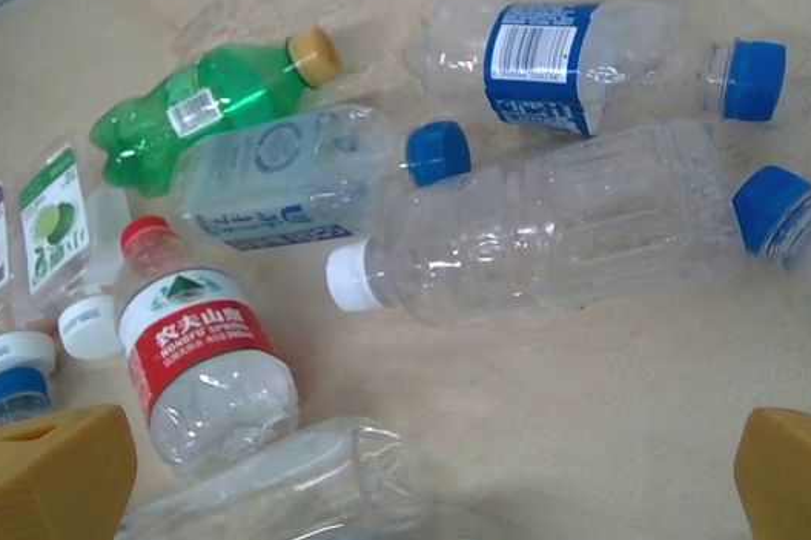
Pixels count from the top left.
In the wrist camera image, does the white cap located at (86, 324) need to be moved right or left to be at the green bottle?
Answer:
right
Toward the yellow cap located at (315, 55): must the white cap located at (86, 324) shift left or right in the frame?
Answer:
right
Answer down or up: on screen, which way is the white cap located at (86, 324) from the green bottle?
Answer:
down
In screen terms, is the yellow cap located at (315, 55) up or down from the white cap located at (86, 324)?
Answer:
up
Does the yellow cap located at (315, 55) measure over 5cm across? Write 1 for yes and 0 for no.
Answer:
0
